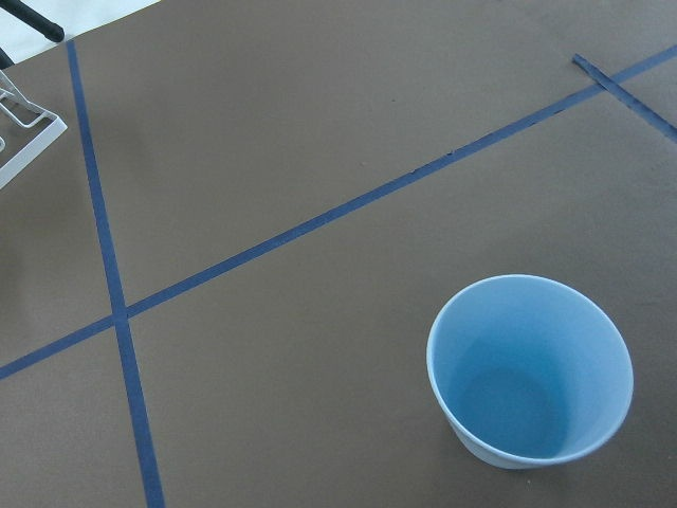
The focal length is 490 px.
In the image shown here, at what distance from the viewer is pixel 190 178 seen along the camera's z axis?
40.6cm

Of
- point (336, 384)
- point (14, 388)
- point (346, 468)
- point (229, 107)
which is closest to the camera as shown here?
point (346, 468)

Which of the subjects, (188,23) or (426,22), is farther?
(188,23)

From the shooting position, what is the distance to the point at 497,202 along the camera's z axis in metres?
0.336

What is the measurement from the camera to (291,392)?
0.293 metres

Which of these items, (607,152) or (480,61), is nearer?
(607,152)

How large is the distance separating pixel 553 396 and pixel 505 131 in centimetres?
20.2

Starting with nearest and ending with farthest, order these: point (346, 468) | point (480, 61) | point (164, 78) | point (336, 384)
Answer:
1. point (346, 468)
2. point (336, 384)
3. point (480, 61)
4. point (164, 78)

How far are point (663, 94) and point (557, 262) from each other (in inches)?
6.64

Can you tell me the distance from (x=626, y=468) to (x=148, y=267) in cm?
32.2

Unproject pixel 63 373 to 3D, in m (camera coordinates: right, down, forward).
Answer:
(-0.185, 0.078, 0.330)

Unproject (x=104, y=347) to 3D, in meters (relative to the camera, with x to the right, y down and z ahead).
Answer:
(-0.160, 0.062, 0.334)

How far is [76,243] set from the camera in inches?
15.38

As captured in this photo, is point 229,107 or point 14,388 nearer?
point 14,388

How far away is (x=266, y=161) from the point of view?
40.0cm

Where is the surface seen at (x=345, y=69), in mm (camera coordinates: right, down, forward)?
(6, -169, 443)

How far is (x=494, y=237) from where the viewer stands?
0.322 metres

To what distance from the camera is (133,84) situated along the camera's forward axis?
49.3 centimetres

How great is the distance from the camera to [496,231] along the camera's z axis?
32.4cm

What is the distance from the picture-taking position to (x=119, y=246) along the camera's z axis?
381 mm

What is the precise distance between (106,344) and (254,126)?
212mm

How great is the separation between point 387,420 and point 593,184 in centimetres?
20.7

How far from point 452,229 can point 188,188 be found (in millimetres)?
213
